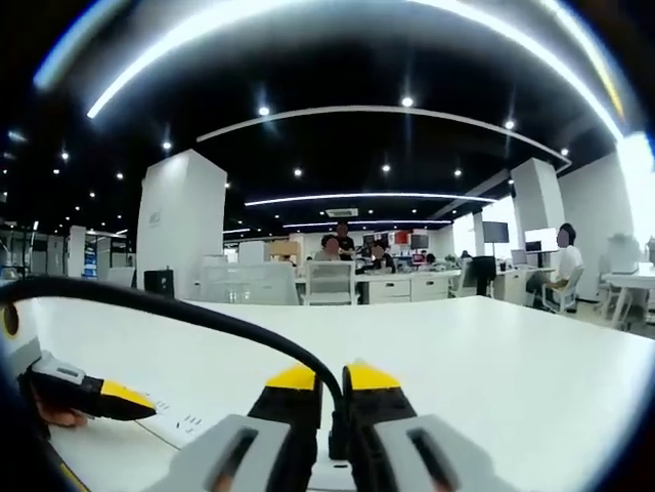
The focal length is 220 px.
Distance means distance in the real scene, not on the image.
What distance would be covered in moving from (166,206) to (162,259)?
0.682 metres

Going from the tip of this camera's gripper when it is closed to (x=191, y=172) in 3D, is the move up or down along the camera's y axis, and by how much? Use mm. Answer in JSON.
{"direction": "up", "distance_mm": 1181}

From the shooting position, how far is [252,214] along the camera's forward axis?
15.977 ft

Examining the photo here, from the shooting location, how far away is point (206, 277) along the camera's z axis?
83.6cm

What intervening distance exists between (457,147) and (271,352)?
4099mm

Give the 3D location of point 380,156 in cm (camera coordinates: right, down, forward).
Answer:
(90.1, -188.2, 356.6)

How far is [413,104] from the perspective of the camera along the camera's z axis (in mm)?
2083

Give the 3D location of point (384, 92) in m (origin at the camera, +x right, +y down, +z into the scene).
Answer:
(0.641, -1.998, 1.970)

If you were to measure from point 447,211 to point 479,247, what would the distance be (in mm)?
1399

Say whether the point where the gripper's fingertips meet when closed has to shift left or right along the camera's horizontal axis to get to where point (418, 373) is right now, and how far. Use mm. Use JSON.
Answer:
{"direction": "right", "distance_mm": 97}

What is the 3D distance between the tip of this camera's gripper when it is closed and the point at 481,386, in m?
0.179

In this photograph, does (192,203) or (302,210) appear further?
(302,210)

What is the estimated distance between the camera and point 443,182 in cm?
434.1

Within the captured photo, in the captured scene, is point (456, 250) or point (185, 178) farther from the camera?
point (456, 250)

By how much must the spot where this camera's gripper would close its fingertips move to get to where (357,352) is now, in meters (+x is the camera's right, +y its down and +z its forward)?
(0.031, 0.091, 0.193)

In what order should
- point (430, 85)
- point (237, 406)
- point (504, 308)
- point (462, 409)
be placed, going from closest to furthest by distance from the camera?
point (462, 409)
point (237, 406)
point (504, 308)
point (430, 85)

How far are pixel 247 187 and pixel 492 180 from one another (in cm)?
566.5

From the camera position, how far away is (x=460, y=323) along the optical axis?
0.403 m

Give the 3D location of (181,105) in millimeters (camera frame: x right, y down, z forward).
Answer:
(-1859, -1925, 1679)

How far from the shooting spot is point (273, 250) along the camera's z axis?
255.7 centimetres

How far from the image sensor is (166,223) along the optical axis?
211.8 cm

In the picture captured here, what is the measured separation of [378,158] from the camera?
3634mm

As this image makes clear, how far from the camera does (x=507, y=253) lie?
4.177 meters

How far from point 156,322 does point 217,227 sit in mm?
2843

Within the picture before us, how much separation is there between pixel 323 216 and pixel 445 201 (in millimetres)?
3084

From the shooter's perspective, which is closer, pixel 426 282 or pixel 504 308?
pixel 504 308

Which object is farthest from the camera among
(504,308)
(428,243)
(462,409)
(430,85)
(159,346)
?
(428,243)
